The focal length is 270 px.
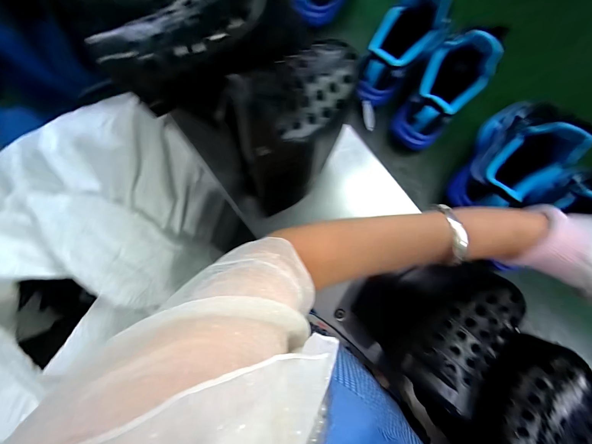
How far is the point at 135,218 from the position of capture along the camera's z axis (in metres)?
0.462

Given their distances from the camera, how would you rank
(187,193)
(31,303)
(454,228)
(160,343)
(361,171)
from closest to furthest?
1. (160,343)
2. (454,228)
3. (361,171)
4. (187,193)
5. (31,303)

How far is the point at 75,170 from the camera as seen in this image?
508mm

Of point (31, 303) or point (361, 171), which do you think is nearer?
point (361, 171)

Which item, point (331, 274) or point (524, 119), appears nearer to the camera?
point (331, 274)

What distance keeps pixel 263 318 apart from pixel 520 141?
0.432 m

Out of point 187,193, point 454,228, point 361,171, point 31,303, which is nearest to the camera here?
point 454,228

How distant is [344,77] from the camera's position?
25.5 cm

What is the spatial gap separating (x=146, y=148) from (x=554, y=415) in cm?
63.0

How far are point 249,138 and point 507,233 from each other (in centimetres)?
22.5

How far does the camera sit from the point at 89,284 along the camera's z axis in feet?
1.454

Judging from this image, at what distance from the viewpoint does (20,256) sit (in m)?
0.493

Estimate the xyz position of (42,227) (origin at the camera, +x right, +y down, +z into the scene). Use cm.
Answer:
(-41.9, 0.9, 44.6)

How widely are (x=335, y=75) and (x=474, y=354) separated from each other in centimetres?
30.0

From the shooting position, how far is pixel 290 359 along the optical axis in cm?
13.3

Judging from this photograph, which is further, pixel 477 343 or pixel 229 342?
pixel 477 343

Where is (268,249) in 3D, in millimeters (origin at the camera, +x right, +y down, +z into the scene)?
(-24, 25, 239)

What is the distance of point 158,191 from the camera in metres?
0.484

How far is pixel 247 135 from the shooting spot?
0.236m

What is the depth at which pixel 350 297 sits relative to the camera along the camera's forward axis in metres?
0.429

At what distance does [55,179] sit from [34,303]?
1.389ft

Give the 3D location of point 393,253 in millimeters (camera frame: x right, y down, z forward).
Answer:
(87, 28, 243)

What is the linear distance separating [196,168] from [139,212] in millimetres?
134
